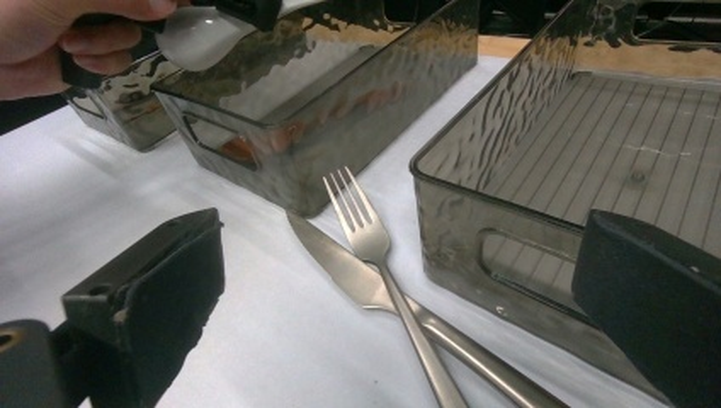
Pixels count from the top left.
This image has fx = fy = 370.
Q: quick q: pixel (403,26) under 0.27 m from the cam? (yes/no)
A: No.
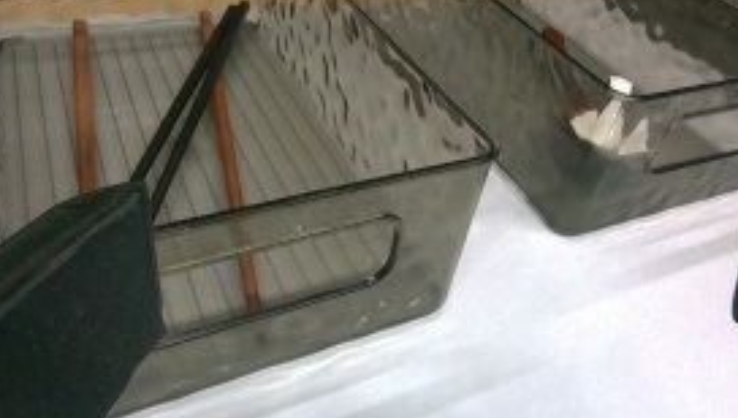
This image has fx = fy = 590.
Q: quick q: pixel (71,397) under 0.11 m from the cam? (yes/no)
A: Yes.
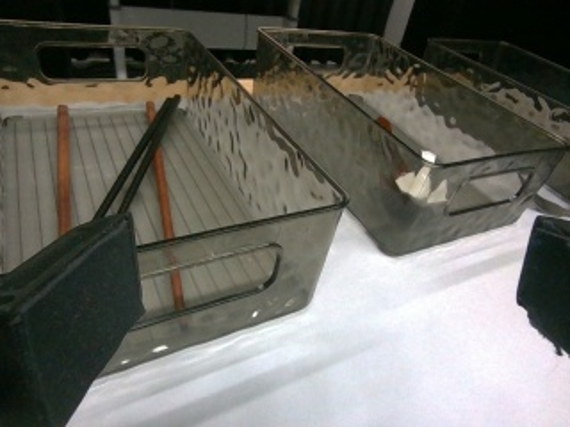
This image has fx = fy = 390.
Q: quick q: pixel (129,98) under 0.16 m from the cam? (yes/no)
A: No.
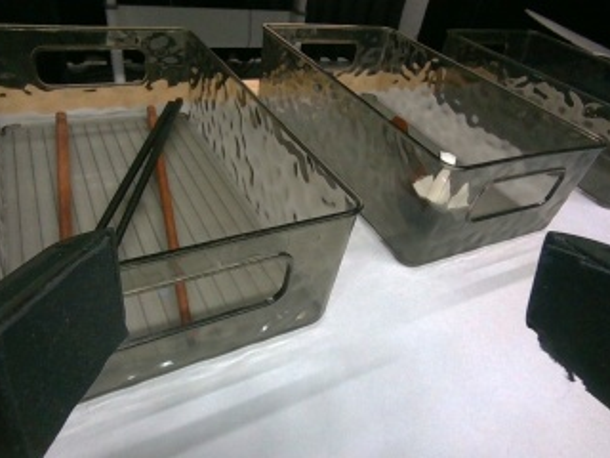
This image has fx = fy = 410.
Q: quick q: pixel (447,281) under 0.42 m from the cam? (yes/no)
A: Yes.
